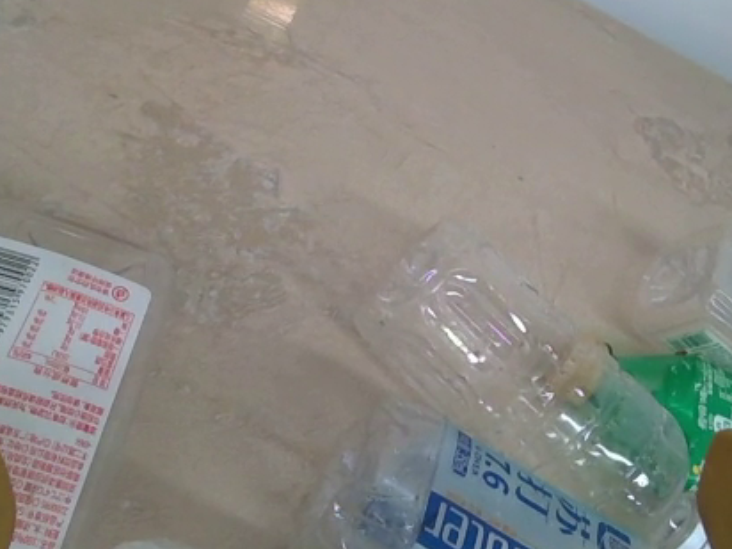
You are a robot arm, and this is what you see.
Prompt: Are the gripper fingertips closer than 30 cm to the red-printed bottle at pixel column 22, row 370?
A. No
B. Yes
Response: B

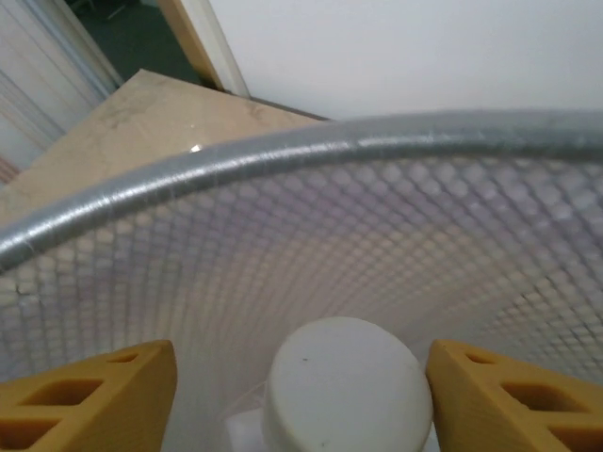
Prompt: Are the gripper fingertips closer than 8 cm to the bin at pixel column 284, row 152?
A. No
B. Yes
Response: B

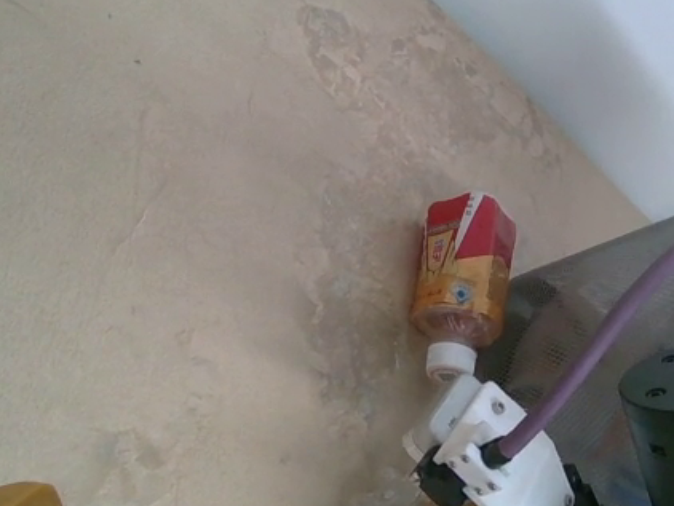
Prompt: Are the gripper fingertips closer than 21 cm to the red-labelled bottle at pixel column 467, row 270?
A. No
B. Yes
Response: A

